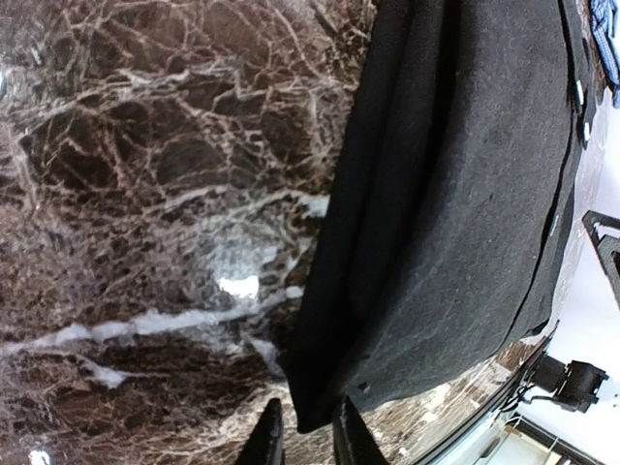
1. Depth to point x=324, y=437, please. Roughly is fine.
3 inches.
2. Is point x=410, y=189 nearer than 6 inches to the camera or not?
Yes.
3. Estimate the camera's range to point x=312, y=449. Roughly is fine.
5 inches.
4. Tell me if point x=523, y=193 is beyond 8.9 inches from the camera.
No.
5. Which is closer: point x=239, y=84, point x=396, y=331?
Point x=239, y=84.
